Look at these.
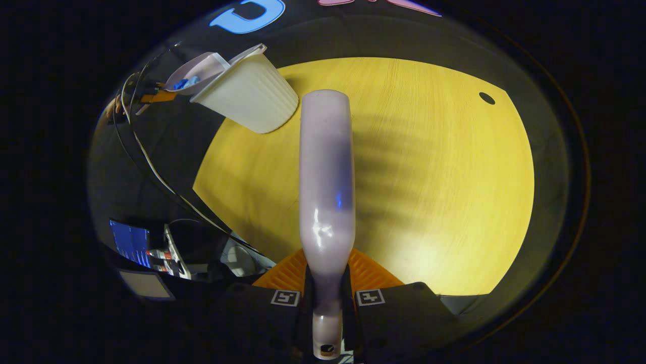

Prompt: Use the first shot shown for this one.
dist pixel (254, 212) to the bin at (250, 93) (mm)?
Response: About 274 millimeters.

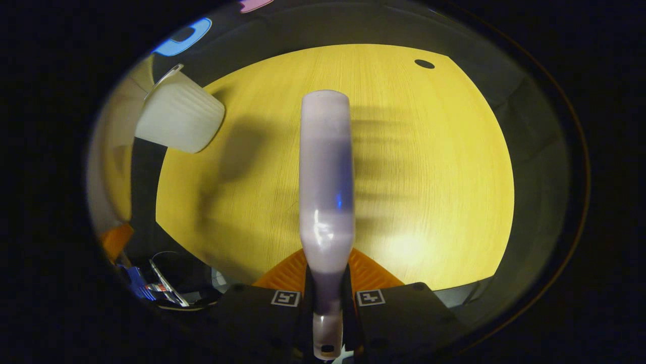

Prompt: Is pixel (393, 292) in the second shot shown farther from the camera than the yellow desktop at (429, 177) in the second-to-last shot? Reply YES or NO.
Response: NO.

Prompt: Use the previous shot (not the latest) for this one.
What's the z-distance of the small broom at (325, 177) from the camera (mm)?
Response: About 92 millimeters.

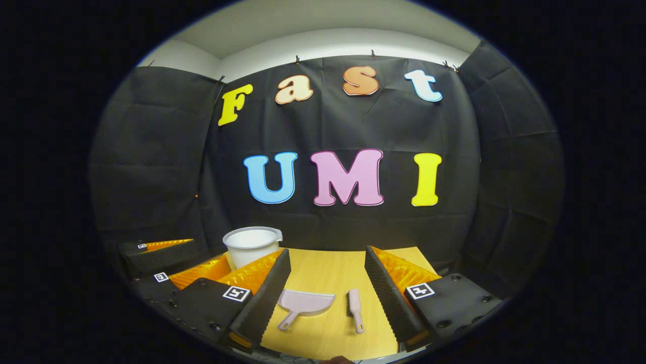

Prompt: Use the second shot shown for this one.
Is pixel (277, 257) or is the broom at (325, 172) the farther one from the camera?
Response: Pixel (277, 257).

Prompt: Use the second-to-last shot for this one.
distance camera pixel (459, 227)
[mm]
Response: About 170 millimeters.

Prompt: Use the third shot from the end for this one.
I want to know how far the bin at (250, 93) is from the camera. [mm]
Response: About 214 millimeters.

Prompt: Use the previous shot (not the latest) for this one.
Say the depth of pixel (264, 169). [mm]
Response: About 243 millimeters.

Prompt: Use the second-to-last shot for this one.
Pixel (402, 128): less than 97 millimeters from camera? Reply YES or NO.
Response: NO.

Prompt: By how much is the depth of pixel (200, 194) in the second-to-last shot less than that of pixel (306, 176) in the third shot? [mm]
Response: 302 millimeters.

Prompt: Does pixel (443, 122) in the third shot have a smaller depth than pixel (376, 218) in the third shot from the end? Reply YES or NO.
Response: NO.

